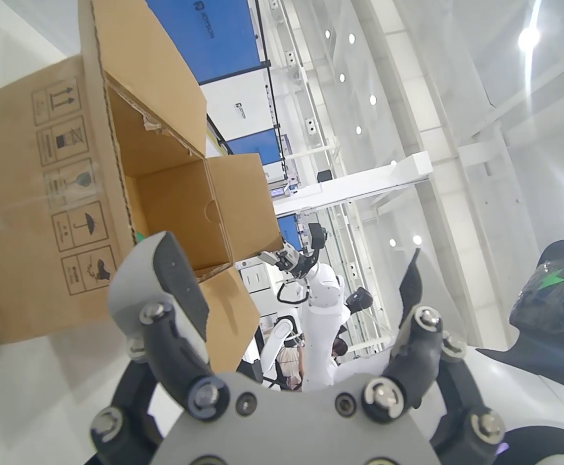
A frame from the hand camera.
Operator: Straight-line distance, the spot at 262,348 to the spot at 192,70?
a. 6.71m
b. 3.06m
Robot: b. 3.06m
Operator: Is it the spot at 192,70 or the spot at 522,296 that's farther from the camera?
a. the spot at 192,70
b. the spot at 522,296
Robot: a. the spot at 192,70
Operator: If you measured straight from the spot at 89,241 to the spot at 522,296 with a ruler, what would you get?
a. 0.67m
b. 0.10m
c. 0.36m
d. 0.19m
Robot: a. 0.67m
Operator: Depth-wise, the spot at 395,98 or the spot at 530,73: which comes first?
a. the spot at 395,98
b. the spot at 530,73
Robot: b. the spot at 530,73
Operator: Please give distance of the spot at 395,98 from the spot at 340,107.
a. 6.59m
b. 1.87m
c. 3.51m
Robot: b. 1.87m
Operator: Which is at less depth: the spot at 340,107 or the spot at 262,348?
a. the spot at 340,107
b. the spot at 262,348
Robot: b. the spot at 262,348
